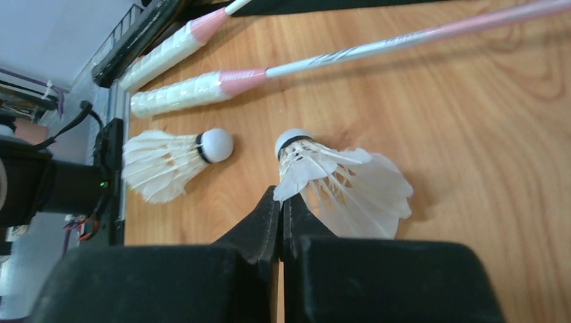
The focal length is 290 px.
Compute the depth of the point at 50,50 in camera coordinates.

53 cm

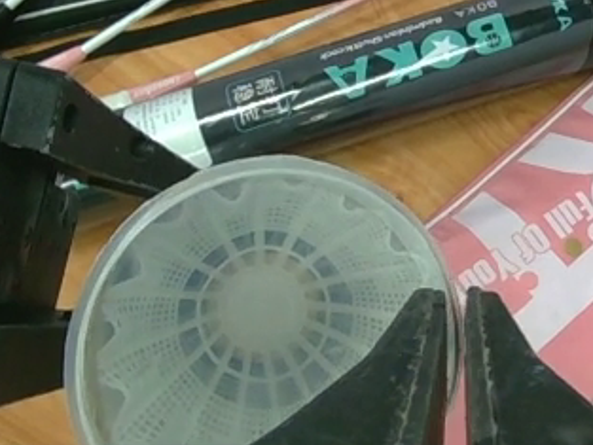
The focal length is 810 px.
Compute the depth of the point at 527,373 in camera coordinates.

10 cm

